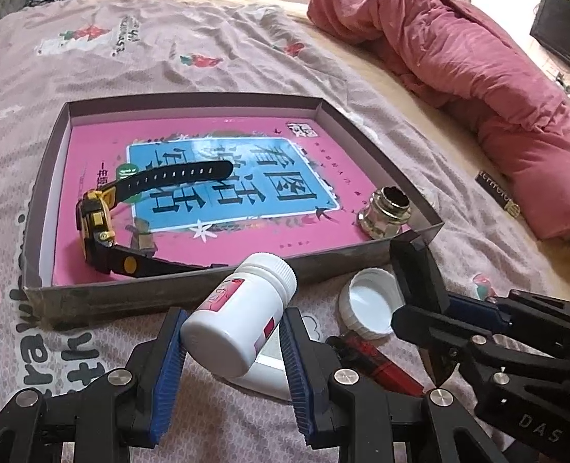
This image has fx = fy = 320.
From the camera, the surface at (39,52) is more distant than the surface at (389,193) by 11.3 cm.
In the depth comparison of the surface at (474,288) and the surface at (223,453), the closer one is the surface at (223,453).
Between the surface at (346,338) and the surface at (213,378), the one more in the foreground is the surface at (213,378).
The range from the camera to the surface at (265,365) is 16.1 cm.
